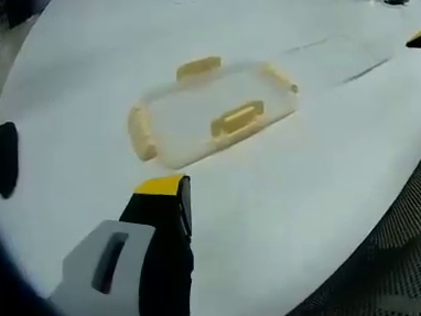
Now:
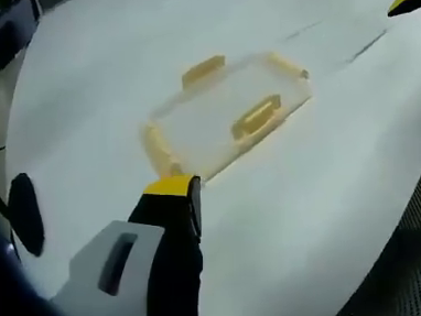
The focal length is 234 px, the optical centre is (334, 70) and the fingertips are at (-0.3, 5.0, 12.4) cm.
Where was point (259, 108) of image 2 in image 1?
[240, 110]
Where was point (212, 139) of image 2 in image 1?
[192, 131]
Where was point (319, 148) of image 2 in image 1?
[293, 158]
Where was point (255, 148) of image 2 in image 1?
[232, 147]
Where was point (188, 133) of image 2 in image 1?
[172, 122]
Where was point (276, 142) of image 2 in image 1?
[255, 146]
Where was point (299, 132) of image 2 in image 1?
[280, 140]
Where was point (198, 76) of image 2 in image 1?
[193, 72]
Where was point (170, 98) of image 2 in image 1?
[162, 86]
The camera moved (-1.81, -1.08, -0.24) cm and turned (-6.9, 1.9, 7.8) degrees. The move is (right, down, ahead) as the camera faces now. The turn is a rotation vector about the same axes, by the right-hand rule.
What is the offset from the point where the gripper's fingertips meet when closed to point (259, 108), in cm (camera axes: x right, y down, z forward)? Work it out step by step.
In image 1: (240, 110)
Lens distortion: too large to triangulate
Estimated depth ≈ 19.7 cm
Right of the camera ≈ -6.6 cm
Down from the camera ≈ 3.4 cm
From the fingertips = (right, down, depth) - fingertips = (-6.6, 3.4, 19.7) - (-0.3, 5.0, 12.4) = (-6.3, -1.6, 7.3) cm
Between the fingers? no
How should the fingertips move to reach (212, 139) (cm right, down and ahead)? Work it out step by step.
In image 1: (192, 131)
Lens distortion: too large to triangulate
Estimated depth ≈ 19.0 cm
Right of the camera ≈ -11.4 cm
Down from the camera ≈ 6.4 cm
From the fingertips = (right, down, depth) - fingertips = (-11.4, 6.4, 19.0) - (-0.3, 5.0, 12.4) = (-11.1, 1.4, 6.6) cm
Between the fingers? no
